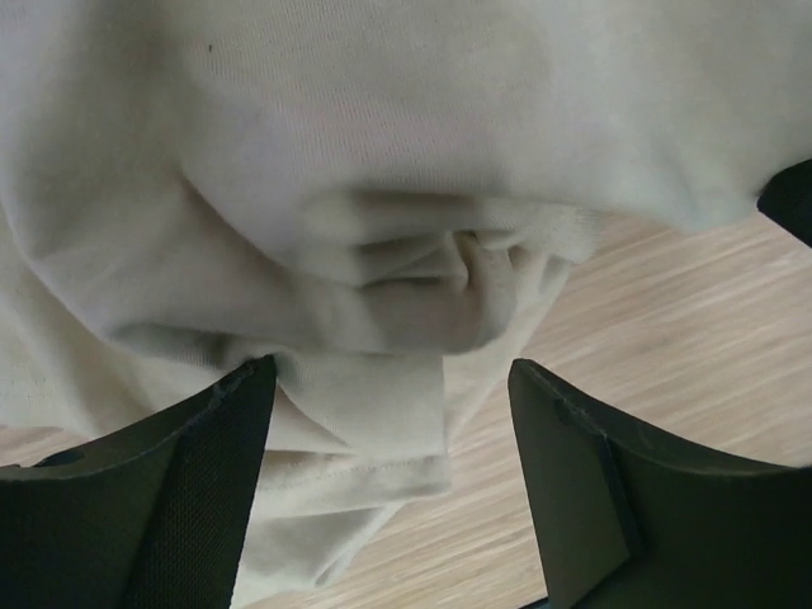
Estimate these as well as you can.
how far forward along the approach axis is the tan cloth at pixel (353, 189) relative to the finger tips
0.7 cm
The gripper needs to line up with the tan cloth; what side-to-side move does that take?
0.8 cm to the left
